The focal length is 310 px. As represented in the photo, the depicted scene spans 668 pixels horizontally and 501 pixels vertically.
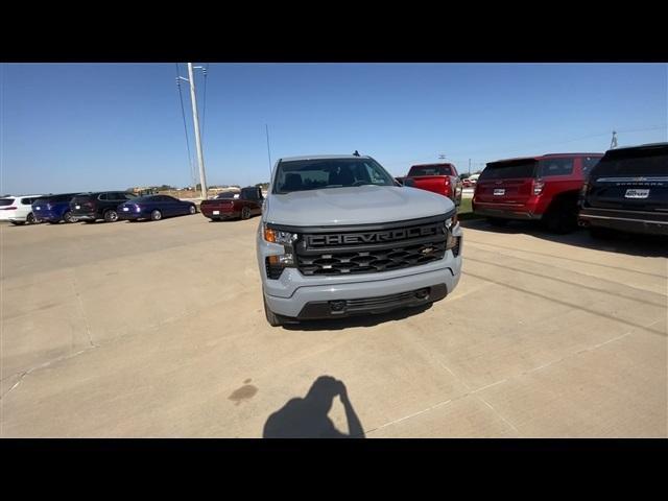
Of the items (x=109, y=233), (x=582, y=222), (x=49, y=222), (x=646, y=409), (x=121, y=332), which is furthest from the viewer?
(x=49, y=222)

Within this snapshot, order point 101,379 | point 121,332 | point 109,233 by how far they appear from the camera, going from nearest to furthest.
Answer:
point 101,379
point 121,332
point 109,233

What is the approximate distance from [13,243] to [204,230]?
23.8 ft

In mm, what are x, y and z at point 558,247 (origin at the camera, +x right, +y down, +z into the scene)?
(4437, -51, 6070)

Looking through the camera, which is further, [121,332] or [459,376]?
[121,332]

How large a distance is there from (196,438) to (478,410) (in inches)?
74.4

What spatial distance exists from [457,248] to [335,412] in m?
1.85

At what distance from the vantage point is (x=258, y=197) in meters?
5.11

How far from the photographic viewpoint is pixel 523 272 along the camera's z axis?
15.3 ft

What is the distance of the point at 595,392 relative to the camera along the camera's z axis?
219cm

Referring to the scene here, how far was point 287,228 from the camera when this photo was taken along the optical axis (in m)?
2.55

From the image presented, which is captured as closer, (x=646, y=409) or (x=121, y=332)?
(x=646, y=409)

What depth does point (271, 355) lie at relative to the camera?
2.92m

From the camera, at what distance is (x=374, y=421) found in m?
2.07

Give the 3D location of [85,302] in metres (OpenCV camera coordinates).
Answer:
(-3.92, 0.81, 4.84)

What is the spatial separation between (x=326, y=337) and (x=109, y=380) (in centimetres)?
200

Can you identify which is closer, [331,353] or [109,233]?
[331,353]

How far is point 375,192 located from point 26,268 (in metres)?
9.04

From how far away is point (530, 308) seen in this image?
3.54m

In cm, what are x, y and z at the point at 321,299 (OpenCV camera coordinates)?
(-10, 39, 249)

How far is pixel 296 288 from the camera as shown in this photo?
2.50 m

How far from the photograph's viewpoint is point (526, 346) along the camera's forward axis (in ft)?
9.27

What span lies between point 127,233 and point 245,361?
12.8 meters
